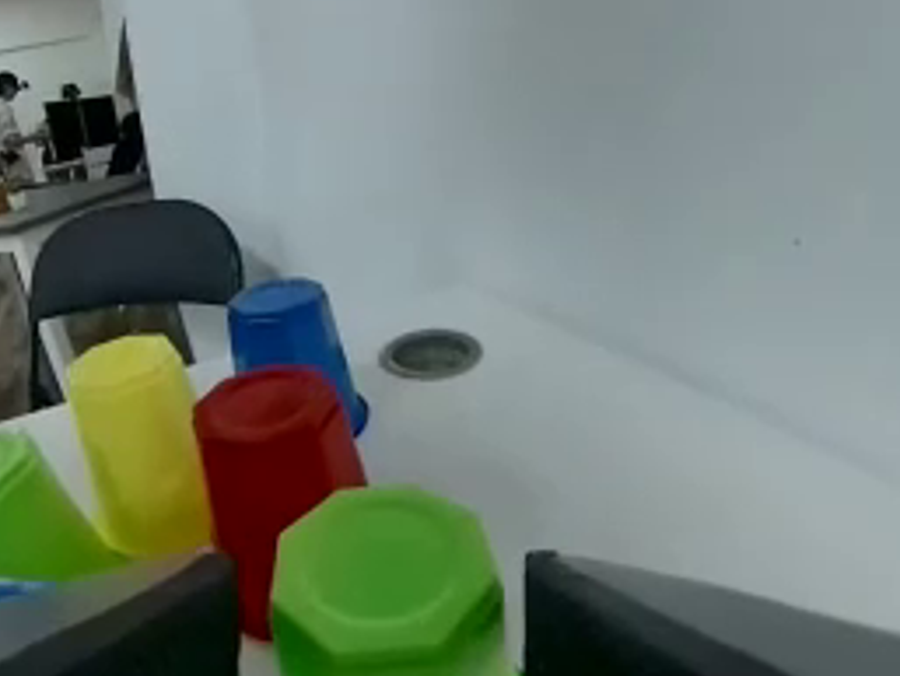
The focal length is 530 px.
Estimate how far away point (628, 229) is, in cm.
28.9
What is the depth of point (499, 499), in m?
0.215
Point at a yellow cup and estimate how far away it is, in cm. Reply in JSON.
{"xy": [127, 394], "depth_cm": 19.4}
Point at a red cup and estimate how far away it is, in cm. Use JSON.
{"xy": [274, 436], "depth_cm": 14.8}
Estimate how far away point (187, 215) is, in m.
0.907
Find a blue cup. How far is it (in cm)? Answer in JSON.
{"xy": [281, 323], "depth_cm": 23.8}
